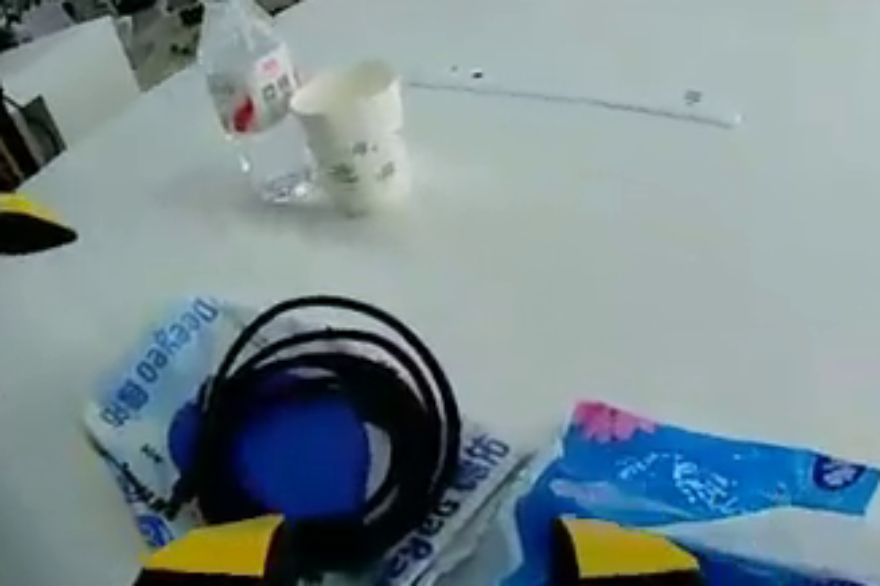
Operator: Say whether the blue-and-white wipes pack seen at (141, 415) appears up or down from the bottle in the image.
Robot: down
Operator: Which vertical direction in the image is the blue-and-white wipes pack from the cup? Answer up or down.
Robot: down
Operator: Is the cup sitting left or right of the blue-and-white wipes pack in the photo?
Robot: right
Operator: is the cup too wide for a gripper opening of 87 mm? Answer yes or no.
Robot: no
